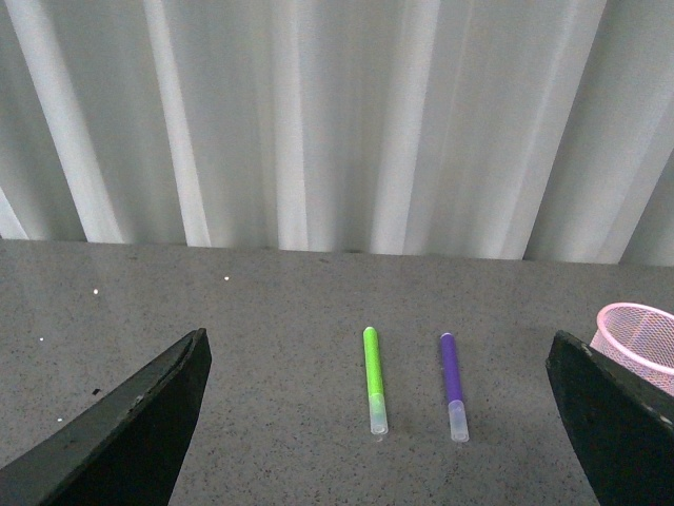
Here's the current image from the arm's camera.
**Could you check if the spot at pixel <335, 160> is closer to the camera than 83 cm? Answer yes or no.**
yes

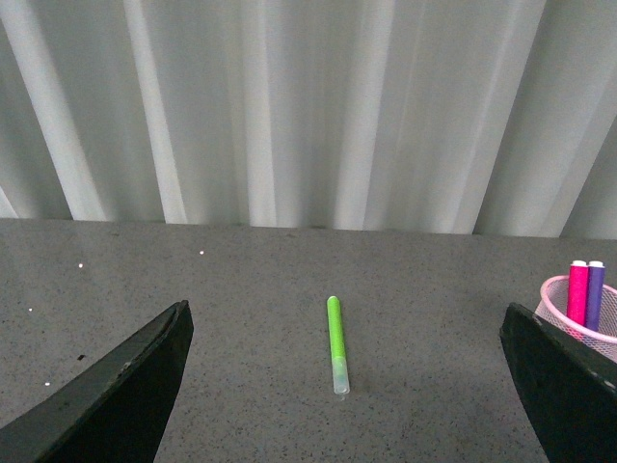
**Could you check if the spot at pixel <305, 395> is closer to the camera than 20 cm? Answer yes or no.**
no

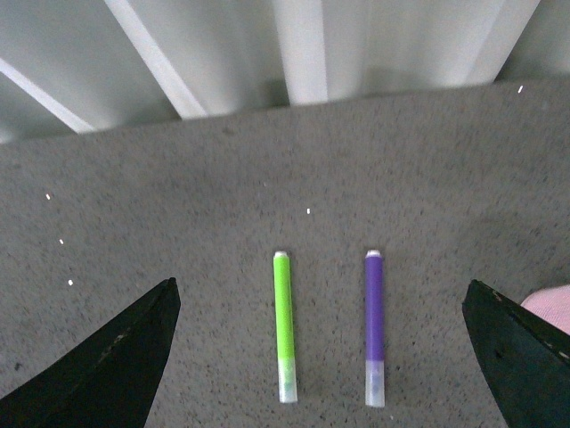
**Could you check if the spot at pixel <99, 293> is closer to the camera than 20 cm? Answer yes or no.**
no

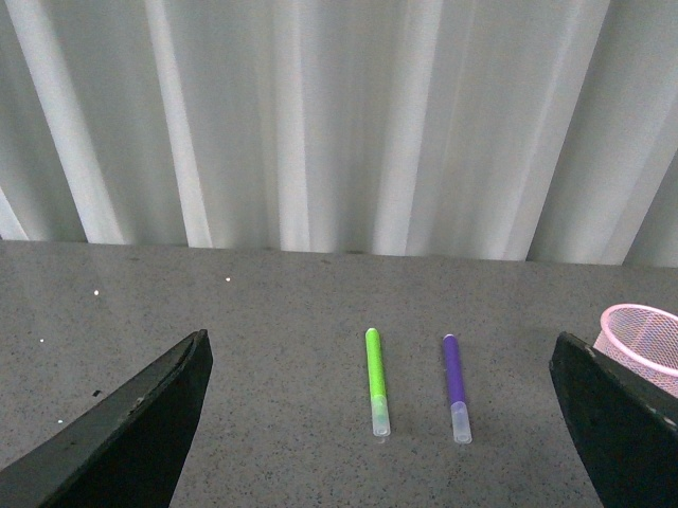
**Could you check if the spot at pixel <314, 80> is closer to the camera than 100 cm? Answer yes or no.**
yes

